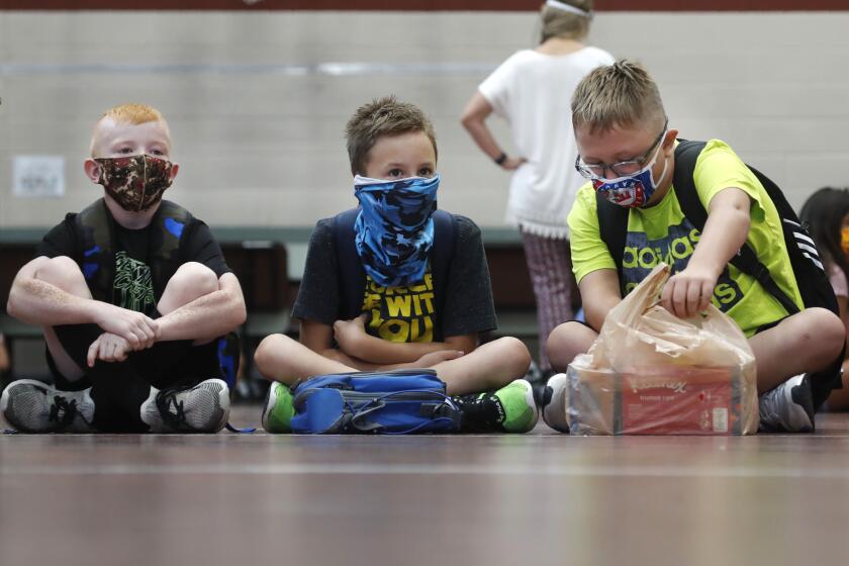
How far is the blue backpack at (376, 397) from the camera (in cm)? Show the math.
Endpoints: (294, 403), (456, 403)
True span ≈ 34.4 cm
Span in the image = 456 - 294 = 162 px
Focal length ≈ 2280 px
Distance from the camera = focal length * true span / span in the image = 2280 * 34.4 / 162 = 484.1 cm
